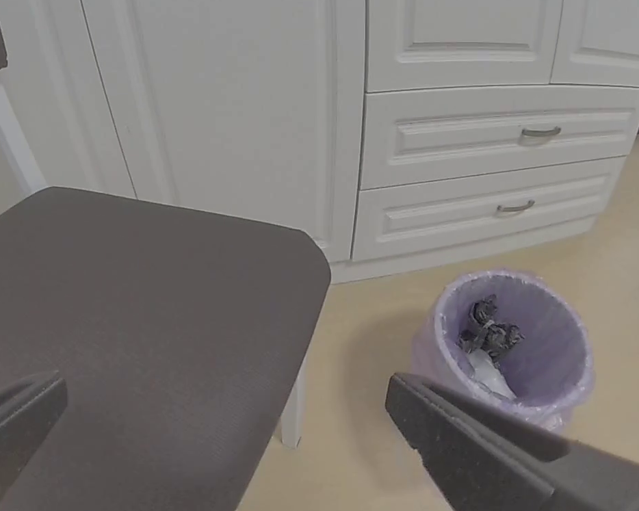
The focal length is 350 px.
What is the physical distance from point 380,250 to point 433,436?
2.351 feet

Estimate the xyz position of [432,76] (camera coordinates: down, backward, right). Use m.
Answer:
(-0.284, -0.543, 0.198)

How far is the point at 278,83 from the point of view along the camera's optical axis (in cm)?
48.9

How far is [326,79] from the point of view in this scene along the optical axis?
1.654 ft

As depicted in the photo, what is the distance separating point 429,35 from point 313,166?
286mm

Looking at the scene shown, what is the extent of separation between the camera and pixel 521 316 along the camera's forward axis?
558 mm

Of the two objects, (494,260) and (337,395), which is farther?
(494,260)

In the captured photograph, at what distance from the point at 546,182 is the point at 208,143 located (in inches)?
29.96

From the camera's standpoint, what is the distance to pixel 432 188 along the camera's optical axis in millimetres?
705

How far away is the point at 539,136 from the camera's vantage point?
670mm

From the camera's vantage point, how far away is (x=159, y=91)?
0.44 m

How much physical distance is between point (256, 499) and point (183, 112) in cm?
61.5

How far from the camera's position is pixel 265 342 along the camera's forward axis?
0.22 metres

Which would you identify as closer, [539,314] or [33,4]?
[33,4]

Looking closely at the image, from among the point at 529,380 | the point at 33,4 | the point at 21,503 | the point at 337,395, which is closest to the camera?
the point at 21,503

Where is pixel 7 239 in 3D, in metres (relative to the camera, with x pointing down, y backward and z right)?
(-0.006, -0.267, -0.308)

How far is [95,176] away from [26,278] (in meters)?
0.34

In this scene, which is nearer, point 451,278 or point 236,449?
point 236,449

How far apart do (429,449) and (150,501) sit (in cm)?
14.1

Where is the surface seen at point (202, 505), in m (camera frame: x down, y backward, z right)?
(0.124, -0.150, -0.049)

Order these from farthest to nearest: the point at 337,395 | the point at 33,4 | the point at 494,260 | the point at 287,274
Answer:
1. the point at 494,260
2. the point at 337,395
3. the point at 33,4
4. the point at 287,274

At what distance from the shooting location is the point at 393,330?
2.494 ft

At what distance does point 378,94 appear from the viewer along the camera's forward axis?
0.54 metres
